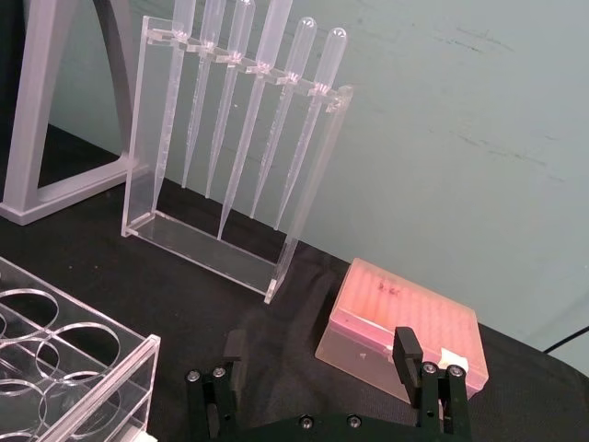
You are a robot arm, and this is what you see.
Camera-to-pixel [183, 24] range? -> 26.6 centimeters.
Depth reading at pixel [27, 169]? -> Roughly 29.9 centimeters.
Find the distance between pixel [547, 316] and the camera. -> Maybe 70.3 centimeters.
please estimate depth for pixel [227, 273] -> Its depth is about 33.9 centimeters.
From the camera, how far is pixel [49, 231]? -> 31.9 centimeters, roughly.
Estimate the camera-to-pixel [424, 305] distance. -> Roughly 30.3 centimeters from the viewpoint.
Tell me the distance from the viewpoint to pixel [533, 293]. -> Close to 68.9 centimeters.
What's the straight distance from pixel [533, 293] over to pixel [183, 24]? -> approx 74.2 centimeters
